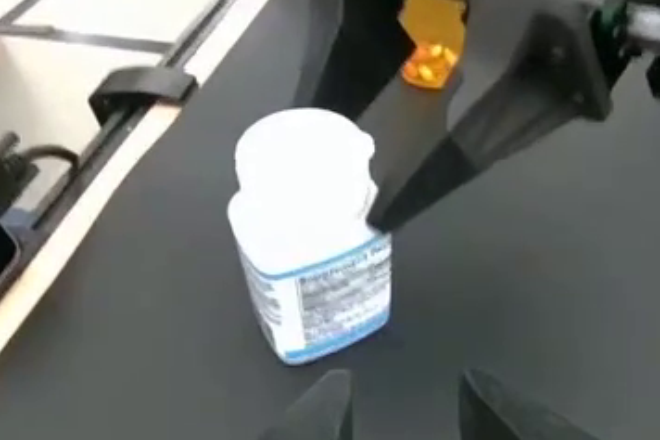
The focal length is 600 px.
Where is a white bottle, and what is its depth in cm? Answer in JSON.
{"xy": [314, 251], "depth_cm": 18.3}
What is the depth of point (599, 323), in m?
0.235
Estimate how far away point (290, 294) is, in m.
0.193
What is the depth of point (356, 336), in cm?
23.1
